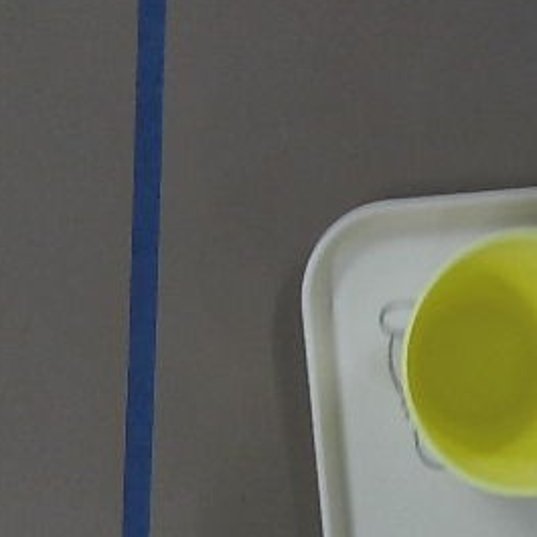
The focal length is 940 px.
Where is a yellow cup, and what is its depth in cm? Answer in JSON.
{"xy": [527, 347], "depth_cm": 36.7}
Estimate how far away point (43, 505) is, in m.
0.35
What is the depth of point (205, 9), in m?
0.35
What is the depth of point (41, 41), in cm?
34.8
